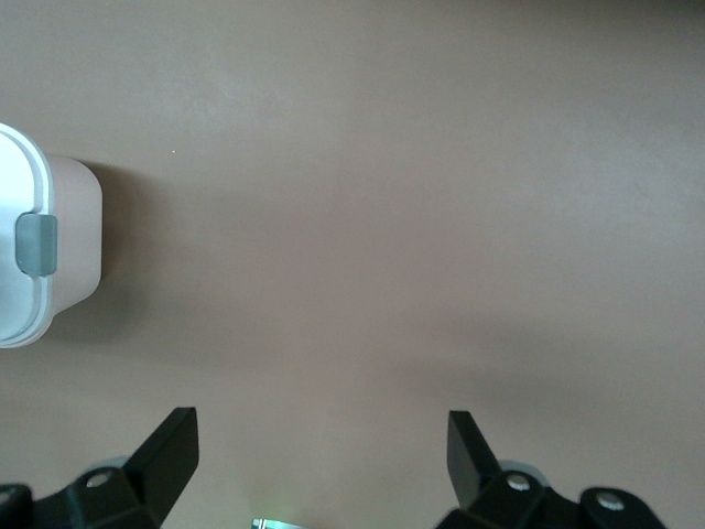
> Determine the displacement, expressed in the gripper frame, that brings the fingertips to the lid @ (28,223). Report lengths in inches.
Left: 12.7 in / up: 2.8 in / forward: 11.2 in.
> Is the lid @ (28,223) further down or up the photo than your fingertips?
Up.
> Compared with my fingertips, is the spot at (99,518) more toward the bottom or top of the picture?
Bottom.
